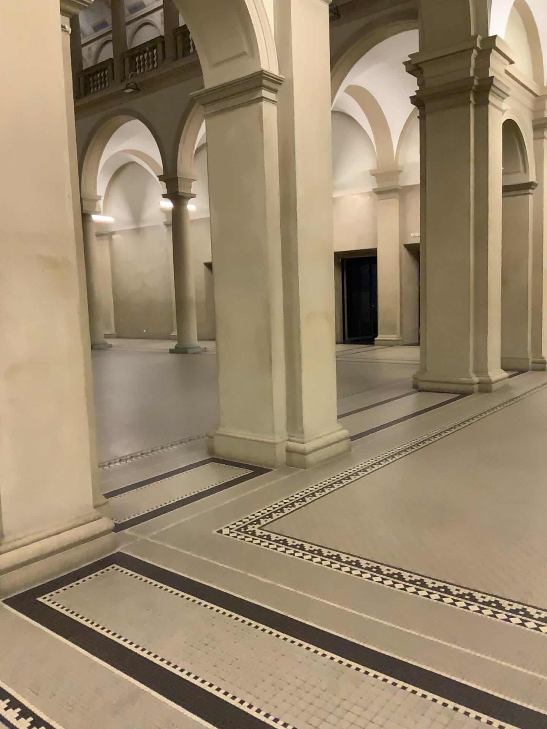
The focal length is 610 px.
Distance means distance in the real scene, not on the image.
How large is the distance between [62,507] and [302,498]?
5.50ft

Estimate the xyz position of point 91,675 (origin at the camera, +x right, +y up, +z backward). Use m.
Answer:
(-0.71, -1.25, -2.37)

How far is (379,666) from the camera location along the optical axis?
7.75 feet

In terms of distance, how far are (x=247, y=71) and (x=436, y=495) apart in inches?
142

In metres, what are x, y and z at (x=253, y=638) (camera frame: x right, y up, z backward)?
(-0.08, -1.20, -2.59)

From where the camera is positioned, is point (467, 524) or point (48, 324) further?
point (467, 524)

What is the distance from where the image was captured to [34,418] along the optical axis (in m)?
3.23

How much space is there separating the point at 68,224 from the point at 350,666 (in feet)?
8.49

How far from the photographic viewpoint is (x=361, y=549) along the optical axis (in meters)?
3.42

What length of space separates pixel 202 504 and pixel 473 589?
1968 millimetres

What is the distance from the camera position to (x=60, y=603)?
2.92 m

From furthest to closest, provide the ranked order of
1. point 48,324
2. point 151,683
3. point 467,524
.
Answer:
point 467,524
point 48,324
point 151,683

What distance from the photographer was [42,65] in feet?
10.4

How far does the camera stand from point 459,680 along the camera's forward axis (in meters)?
2.26

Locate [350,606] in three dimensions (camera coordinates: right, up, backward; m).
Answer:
(0.36, -1.16, -2.81)

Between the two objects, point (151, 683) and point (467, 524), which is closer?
point (151, 683)

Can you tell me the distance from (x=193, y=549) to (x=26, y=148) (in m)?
2.36

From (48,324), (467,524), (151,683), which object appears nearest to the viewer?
(151,683)

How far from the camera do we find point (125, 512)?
4066 mm

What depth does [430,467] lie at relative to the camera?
4.90 metres

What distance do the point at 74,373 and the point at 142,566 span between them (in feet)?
3.70

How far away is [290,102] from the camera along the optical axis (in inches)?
196
